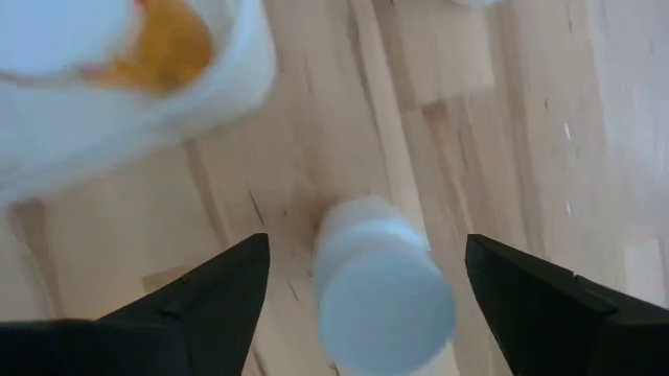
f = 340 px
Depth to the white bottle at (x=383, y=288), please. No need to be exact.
About 8 centimetres.

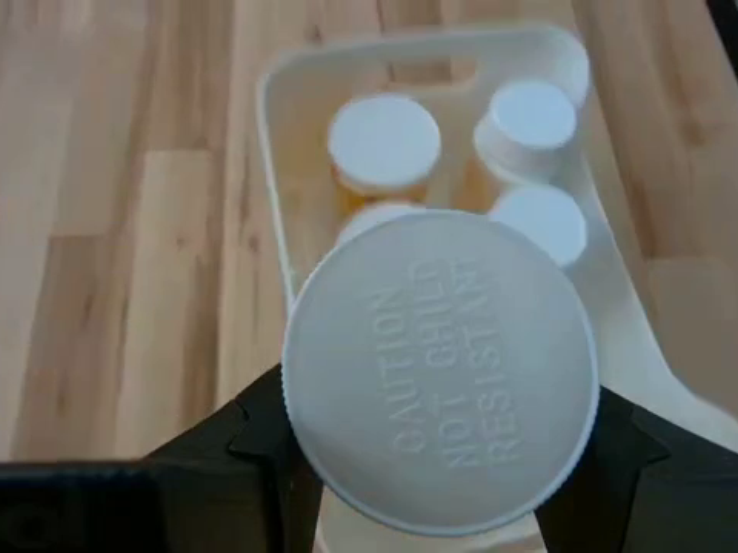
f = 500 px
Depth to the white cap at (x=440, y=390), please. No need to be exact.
About 7 centimetres.

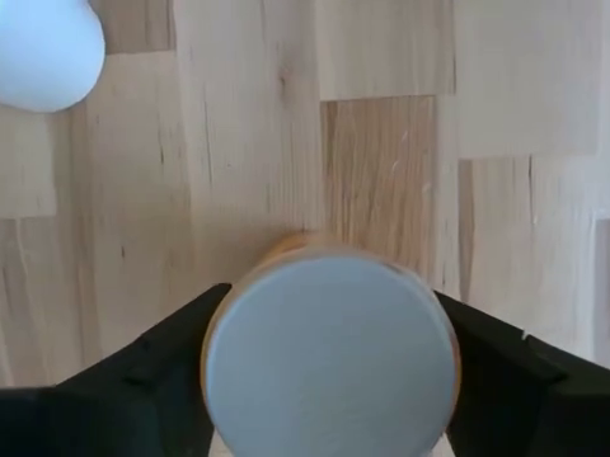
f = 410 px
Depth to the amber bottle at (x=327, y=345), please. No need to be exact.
About 7 centimetres.

